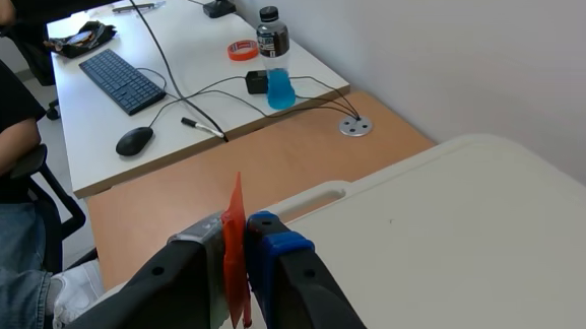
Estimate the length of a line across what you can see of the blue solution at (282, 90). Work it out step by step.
Physical size: about 9.1 cm
Edge pixels: (282, 69), (282, 109)
Size in pixels = 109 - 69 = 40 px
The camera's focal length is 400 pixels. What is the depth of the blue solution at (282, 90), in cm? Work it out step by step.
Distance from the camera = focal length * physical size / size in pixels = 400 * 9.1 / 40 = 91.0 cm
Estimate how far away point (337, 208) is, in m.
0.448
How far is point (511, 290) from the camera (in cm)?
36.0
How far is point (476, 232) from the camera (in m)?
0.407
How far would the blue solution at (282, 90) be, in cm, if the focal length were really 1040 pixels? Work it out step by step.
Distance from the camera = focal length * physical size / size in pixels = 1040 * 9.1 / 40 = 236.6 cm
